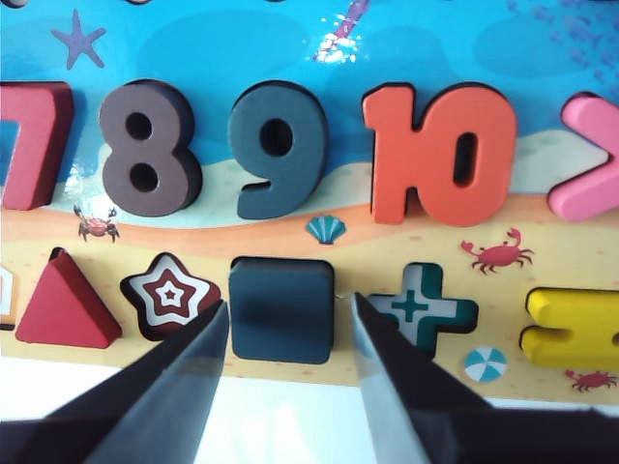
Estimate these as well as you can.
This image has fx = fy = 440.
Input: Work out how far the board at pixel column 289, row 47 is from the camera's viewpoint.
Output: Roughly 12.6 centimetres.
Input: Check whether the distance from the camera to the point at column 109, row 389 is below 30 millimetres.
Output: No.
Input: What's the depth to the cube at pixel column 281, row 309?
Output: Roughly 14.5 centimetres.
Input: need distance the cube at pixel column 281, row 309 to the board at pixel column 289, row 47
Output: Roughly 8.1 centimetres.
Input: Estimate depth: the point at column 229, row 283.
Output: Roughly 14.4 centimetres.
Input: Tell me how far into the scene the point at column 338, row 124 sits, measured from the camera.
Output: Roughly 13.2 centimetres.
